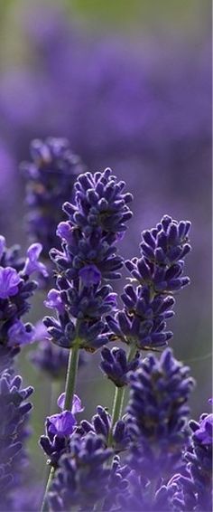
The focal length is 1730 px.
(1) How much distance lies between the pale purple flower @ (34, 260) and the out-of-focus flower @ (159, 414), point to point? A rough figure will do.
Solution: 133 millimetres.
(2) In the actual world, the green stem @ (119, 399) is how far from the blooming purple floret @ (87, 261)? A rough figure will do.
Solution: 34 millimetres.
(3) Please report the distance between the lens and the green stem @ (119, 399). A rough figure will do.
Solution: 422 millimetres.
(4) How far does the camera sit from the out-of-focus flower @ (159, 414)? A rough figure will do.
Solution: 355 millimetres.
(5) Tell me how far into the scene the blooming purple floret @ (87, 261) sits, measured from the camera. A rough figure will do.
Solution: 421 millimetres.
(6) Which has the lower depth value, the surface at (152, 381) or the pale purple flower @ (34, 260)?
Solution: The surface at (152, 381).
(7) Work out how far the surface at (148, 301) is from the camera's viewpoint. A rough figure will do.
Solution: 427 millimetres.
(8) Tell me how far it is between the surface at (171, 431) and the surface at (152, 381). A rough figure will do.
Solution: 11 millimetres.
